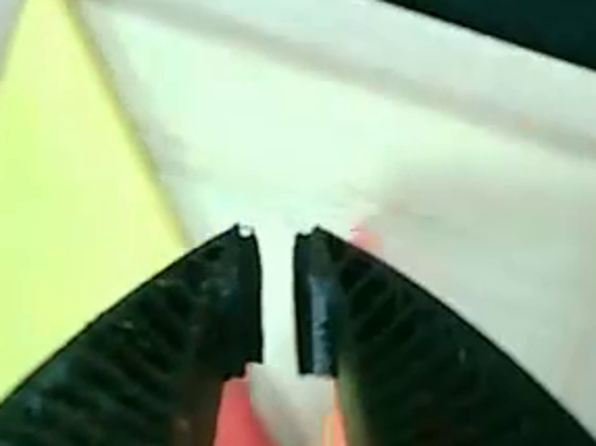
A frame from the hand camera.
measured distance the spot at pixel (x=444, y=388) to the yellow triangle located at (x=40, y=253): 0.079 metres
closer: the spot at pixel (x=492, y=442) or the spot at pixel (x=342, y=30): the spot at pixel (x=492, y=442)
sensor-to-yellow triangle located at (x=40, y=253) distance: 0.155 metres
